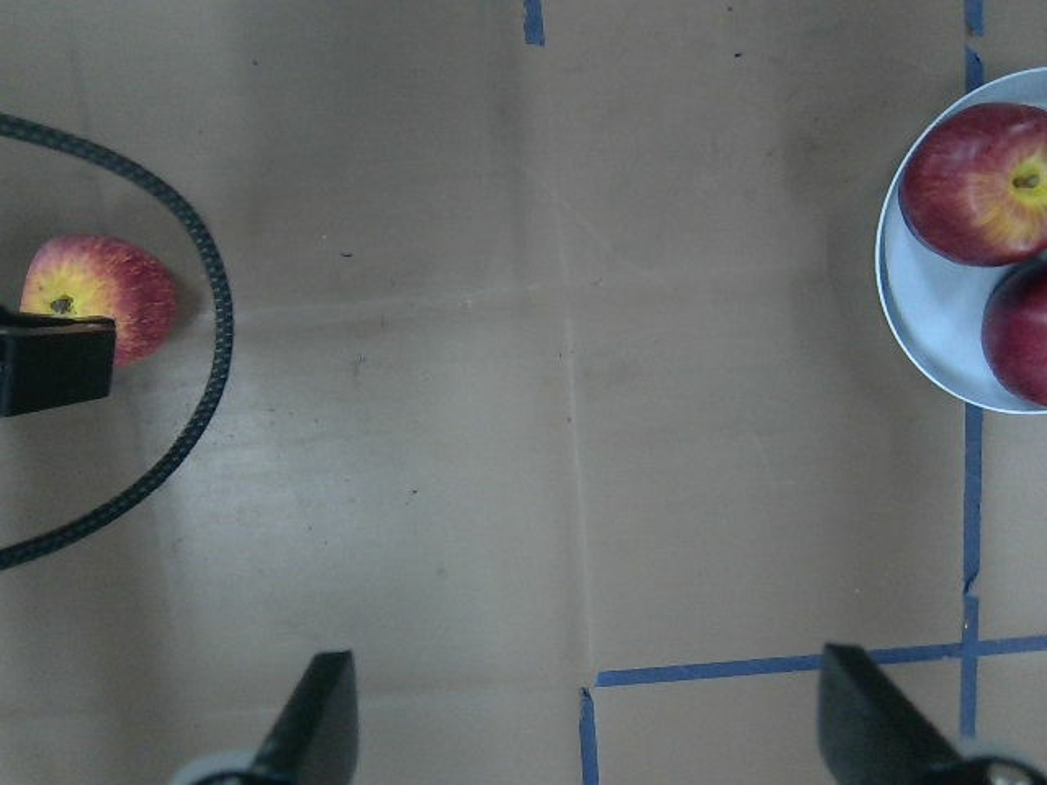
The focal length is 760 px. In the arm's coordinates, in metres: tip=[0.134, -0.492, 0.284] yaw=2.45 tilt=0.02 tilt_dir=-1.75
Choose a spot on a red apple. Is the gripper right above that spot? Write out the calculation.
Red apple: pixel (82, 273)
Going straight down, the gripper lands at: (552, 443)
Gap right in the picture ≈ -0.229 m
Gap up in the picture ≈ 0.100 m
Picture right, in the arm's axes = (cos(yaw), sin(yaw)) = (cos(2.45), sin(2.45)) = (-0.770, 0.638)
Picture up, in the arm's axes = (-sin(yaw), cos(yaw)) = (-0.638, -0.770)
Move = gap right × picture right + gap up × picture up = -0.229 × (-0.770, 0.638) + 0.100 × (-0.638, -0.770) = (0.113, -0.223) m
Target = tip + move = (0.134, -0.492) + (0.113, -0.223) = (0.247, -0.715) m
Length of the move = √(0.113² + (-0.223)²) = 0.250 m
Lined up (within 0.02 m)? 0.250 ≥ 0.02, so no
